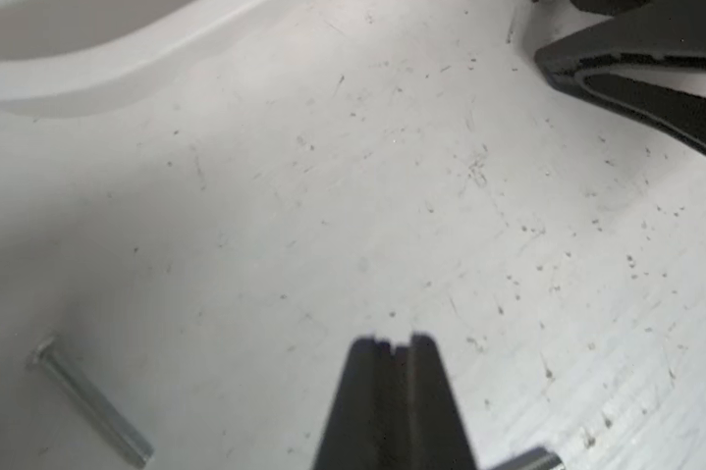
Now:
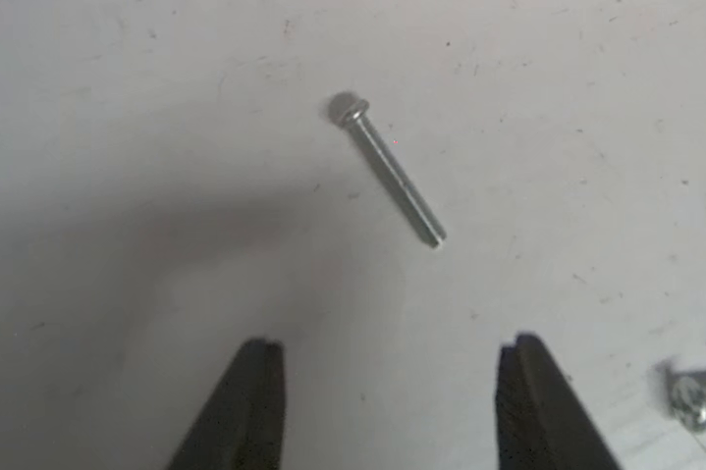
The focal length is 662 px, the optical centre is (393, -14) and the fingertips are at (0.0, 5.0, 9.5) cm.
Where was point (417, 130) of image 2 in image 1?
[112, 351]
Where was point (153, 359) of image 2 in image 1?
out of view
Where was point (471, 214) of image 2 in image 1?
[177, 420]
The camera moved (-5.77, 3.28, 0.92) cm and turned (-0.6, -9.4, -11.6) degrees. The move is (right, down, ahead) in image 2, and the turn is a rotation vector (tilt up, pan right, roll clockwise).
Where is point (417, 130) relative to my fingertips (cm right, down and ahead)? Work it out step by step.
Match in image 1: (112, 351)
Lens distortion: small
Without the rotation = (112, 351) rotated by (0.6, 9.4, 11.6) degrees = (172, 271)
Shift in x = 172 - 417 = -245 px
Pixels from centre = 172 - 393 = -221 px
Depth = (focal length * move right - pixels from centre * move ahead) / shift = (662 * (-5.77) - (-221) * 0.92) / (-245) = (-3819.74 - (-203.32)) / (-245) = -3616.42 / (-245) = 14.8 cm
Right of the camera ≈ 0.5 cm
Down from the camera ≈ 3.0 cm
From the fingertips = (right, down, depth) - fingertips = (0.5, 3.0, 14.8) - (0.0, 5.0, 9.5) = (0.5, -2.0, 5.3) cm
Between the fingers? no
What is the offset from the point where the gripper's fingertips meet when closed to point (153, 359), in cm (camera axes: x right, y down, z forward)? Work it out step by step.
Match in image 1: out of view, so can't triangulate
Depth by eye ≈ 12.5 cm
Right of the camera ≈ -4.5 cm
Down from the camera ≈ 6.6 cm
From the fingertips = (right, down, depth) - fingertips = (-4.5, 6.6, 12.5) - (0.0, 5.0, 9.5) = (-4.5, 1.6, 3.0) cm
Between the fingers? no
